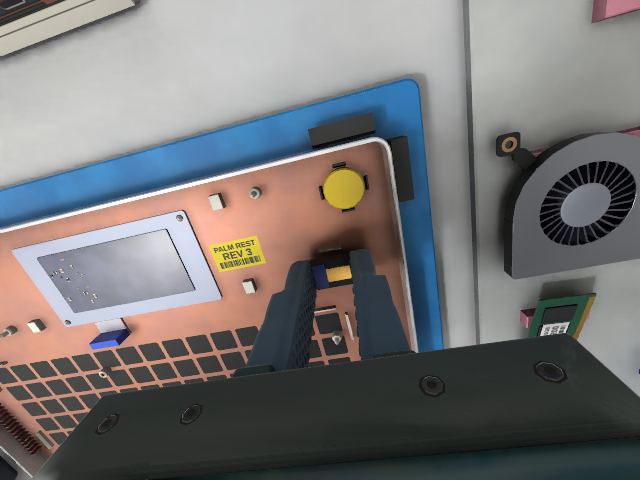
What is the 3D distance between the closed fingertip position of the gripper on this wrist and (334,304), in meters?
0.03

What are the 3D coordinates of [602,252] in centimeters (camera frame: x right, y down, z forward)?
(14.4, 0.6, 14.1)

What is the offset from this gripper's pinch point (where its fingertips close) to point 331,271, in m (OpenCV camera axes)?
(-0.001, 0.000, -0.005)

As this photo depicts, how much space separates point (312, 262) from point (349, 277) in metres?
0.02

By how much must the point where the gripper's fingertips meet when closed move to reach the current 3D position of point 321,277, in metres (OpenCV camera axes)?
(-0.006, 0.003, -0.003)

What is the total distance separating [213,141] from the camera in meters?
0.14

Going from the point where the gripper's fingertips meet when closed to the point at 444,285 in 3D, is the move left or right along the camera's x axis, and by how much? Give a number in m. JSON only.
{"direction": "right", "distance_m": 0.073}

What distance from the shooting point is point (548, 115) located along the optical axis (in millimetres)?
132

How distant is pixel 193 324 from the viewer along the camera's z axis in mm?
185

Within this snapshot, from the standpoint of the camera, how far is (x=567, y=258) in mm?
143

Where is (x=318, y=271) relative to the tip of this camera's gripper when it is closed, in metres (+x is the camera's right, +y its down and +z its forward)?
(-0.008, 0.000, -0.005)

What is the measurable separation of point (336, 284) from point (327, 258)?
0.050 ft

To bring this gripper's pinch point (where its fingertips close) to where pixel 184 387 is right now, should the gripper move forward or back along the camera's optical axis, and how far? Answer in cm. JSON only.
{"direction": "back", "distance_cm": 8.5}

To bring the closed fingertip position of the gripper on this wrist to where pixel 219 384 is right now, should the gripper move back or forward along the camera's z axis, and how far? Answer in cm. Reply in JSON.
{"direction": "back", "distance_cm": 8.6}

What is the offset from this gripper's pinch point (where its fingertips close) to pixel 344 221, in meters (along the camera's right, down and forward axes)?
(0.006, -0.027, 0.000)

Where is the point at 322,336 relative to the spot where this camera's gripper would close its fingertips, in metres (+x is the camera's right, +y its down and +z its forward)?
(-0.005, 0.047, 0.032)

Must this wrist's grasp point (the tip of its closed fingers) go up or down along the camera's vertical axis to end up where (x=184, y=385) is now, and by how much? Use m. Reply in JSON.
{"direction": "down", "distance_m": 0.019}

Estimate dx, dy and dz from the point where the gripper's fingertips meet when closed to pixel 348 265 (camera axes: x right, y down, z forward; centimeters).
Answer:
(0.8, -0.4, -0.6)

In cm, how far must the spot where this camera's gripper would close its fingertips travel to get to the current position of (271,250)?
3.8

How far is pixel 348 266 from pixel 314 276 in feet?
0.06
